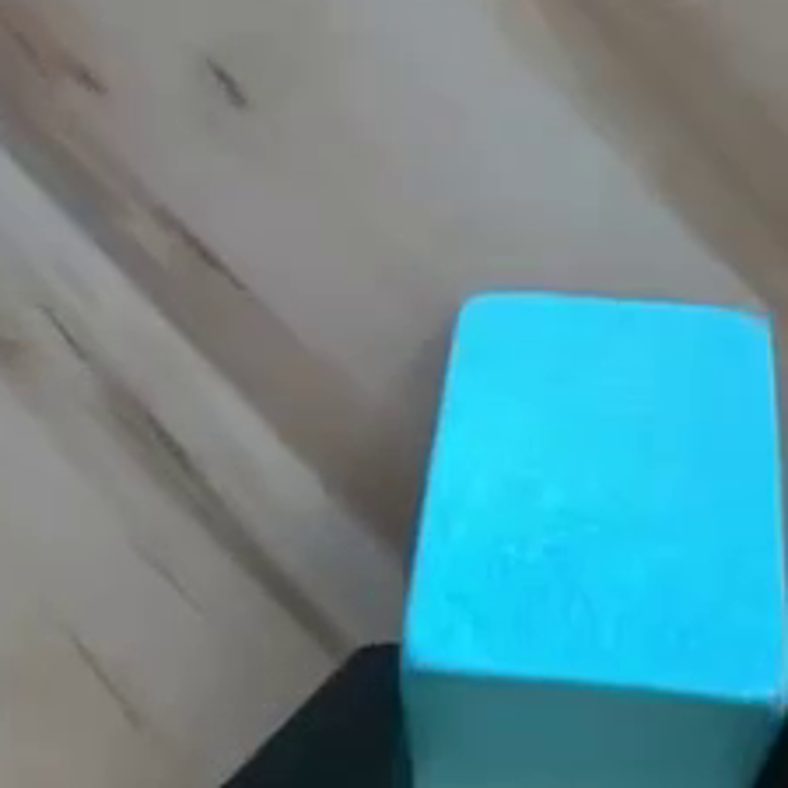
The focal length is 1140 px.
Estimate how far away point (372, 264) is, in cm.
11.4
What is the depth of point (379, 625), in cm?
11.8
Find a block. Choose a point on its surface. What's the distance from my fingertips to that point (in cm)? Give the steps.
Where the fingertips would meet: pixel (564, 689), depth ≈ 10.9 cm
Block: pixel (597, 586), depth ≈ 9.2 cm
Forward = object depth − fingertip depth = 9.2 − 10.9 = -1.7 cm
Right of the fingertips ≈ 0.1 cm
Down from the fingertips ≈ -1.1 cm
Straight-line distance = √(forward² + right² + down²) = √((-1.7)² + 0.1² + (-1.1)²) = 2.0 cm
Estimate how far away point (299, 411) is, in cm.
11.8
